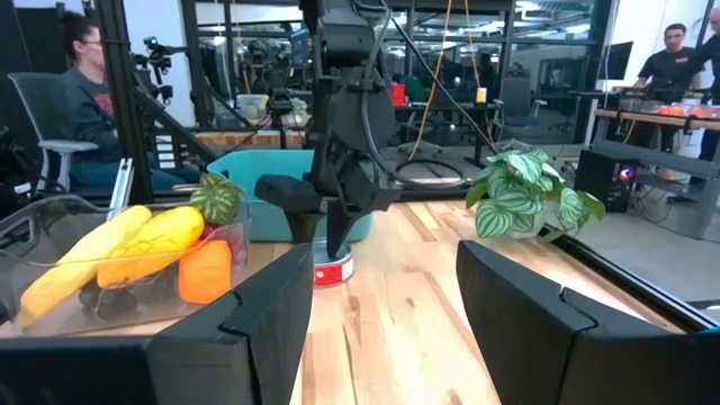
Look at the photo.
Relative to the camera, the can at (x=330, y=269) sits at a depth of 464 millimeters.
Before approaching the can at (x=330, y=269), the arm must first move 46 millimeters to the left and 189 millimeters down.
